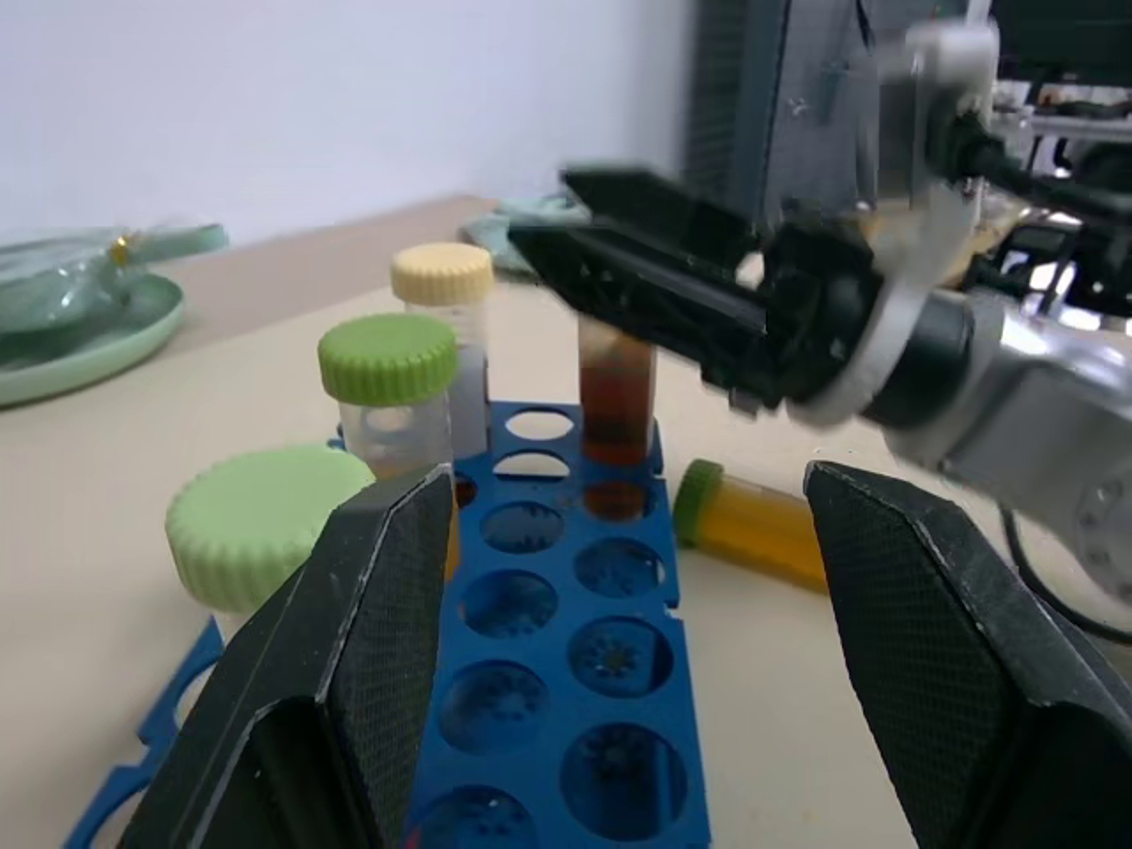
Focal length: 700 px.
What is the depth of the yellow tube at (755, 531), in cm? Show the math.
Real size ≈ 3.3 cm
Opposite edges: (744, 566), (770, 489)
Size in the image = √((770 − 744)² + (566 − 489)²) = 81 px
Depth = focal length × real size / size in the image = 700 × 3.3 / 81 = 28.5 cm
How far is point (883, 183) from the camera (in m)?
0.19
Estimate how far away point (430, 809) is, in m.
0.15
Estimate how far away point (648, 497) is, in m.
0.24
